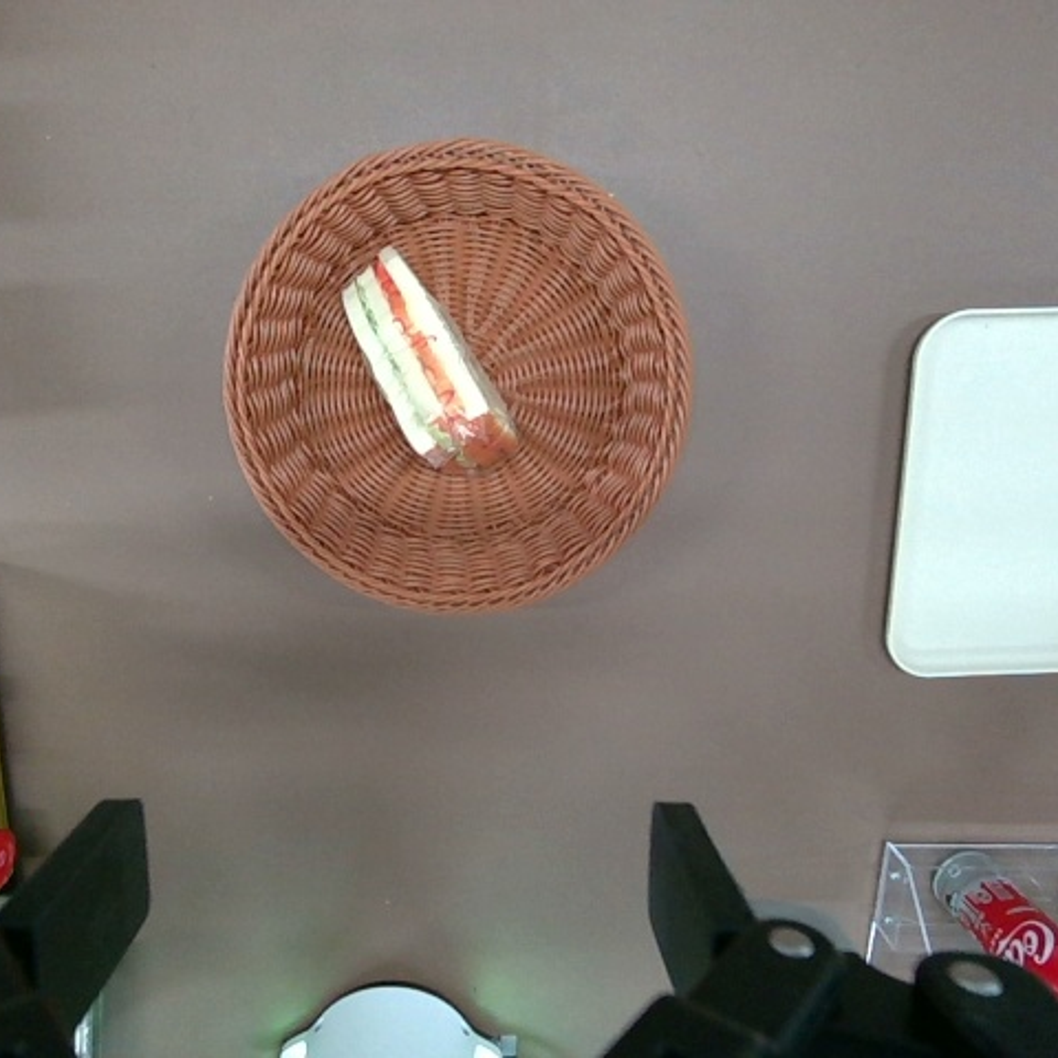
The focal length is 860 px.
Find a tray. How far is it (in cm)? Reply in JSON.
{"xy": [1032, 505], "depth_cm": 61.0}
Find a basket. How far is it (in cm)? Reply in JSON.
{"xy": [554, 285], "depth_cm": 55.7}
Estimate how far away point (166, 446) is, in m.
0.599
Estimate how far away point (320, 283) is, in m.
0.554
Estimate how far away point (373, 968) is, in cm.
71.1
